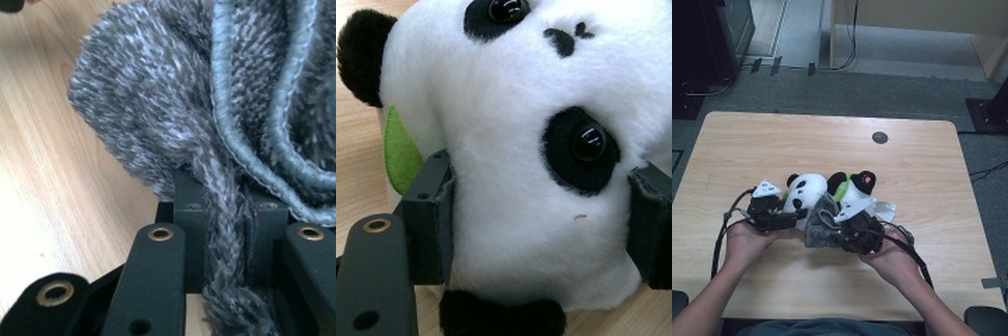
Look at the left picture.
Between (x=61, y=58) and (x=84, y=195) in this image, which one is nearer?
(x=84, y=195)

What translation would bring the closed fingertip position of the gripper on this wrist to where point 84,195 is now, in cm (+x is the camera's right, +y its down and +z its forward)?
(-6.8, 1.0, 7.8)

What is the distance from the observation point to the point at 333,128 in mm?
82

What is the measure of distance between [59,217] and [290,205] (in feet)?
0.48

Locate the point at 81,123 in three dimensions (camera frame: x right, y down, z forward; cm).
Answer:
(-5.7, -2.9, 20.7)

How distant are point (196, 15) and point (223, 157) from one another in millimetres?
43

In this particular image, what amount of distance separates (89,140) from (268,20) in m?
0.14

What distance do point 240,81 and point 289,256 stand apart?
49 millimetres

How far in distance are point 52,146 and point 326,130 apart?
0.17 metres

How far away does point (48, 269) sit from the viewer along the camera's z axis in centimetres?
17.7

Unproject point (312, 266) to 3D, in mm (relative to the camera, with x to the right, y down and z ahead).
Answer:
(29, 20, 58)

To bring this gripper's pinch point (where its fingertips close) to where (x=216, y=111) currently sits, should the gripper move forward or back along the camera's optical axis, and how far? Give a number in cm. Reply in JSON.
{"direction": "back", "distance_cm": 2.6}

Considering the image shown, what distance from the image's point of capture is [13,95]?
8.72 inches

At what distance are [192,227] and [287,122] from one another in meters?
0.04

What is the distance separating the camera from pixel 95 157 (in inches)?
7.77

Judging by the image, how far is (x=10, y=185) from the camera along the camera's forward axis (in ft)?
0.65

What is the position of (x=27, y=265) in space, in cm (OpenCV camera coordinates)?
(-8.0, 5.5, 17.9)

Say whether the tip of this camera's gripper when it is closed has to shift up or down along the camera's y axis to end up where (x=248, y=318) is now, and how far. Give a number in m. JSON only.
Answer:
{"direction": "down", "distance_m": 0.034}

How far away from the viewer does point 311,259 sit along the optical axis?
0.198 ft

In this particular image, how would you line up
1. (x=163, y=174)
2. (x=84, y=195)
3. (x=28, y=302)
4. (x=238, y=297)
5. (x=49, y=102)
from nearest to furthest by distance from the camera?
(x=28, y=302) → (x=238, y=297) → (x=163, y=174) → (x=84, y=195) → (x=49, y=102)

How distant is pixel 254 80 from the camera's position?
3.42 inches

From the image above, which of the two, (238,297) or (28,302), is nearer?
(28,302)

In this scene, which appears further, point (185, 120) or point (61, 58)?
point (61, 58)

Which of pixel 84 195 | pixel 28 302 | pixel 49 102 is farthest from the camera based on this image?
pixel 49 102

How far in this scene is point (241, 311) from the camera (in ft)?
0.26

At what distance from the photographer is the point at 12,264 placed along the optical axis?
0.593 ft

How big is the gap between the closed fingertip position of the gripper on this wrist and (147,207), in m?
0.08
